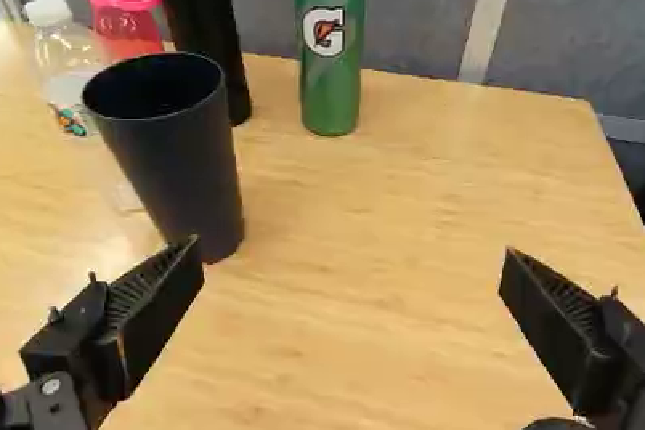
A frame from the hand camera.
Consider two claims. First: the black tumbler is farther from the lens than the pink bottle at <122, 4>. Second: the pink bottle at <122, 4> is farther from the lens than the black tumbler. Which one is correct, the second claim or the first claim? The second claim
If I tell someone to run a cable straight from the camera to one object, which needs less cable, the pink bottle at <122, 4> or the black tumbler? The black tumbler
